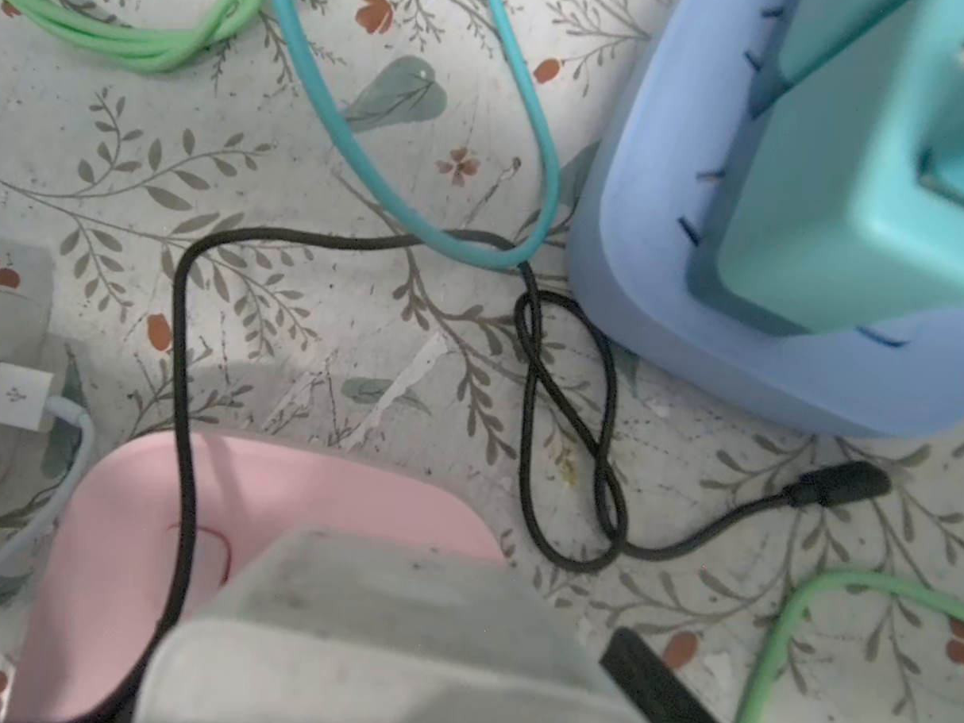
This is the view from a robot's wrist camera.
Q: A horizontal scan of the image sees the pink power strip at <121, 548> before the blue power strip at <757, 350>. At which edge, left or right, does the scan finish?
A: right
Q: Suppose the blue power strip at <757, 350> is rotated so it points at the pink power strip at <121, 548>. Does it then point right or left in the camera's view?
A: left
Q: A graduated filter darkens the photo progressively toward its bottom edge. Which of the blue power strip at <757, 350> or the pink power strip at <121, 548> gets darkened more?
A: the pink power strip
